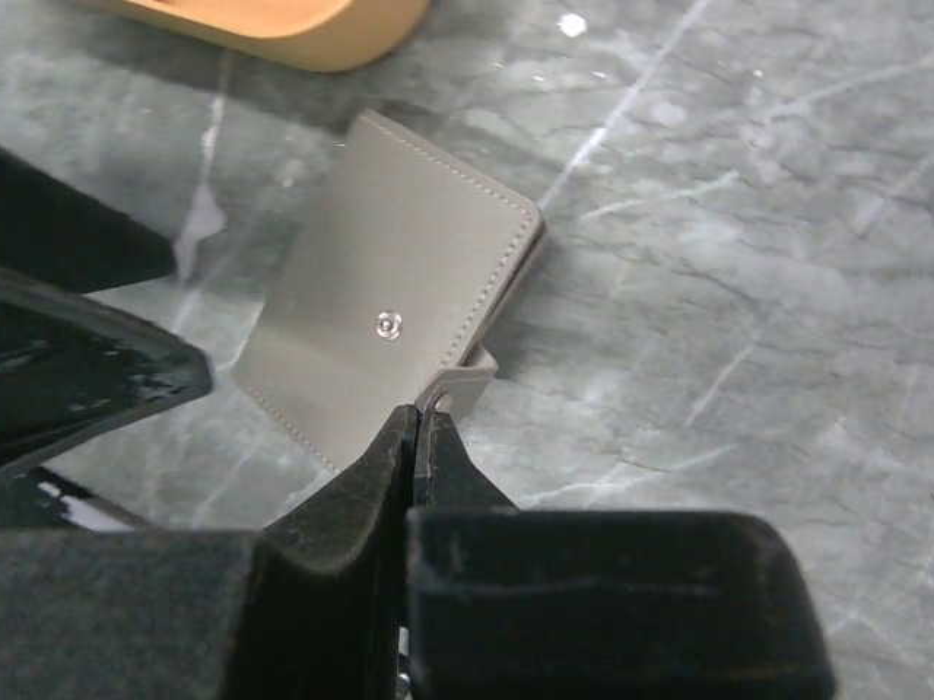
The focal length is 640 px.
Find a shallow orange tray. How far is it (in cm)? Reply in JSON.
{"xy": [320, 35], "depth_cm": 17.5}
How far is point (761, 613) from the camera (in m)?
0.030
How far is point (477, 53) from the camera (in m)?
0.201
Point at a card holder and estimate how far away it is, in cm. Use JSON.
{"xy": [418, 244], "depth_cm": 18.8}
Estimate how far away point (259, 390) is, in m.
0.220
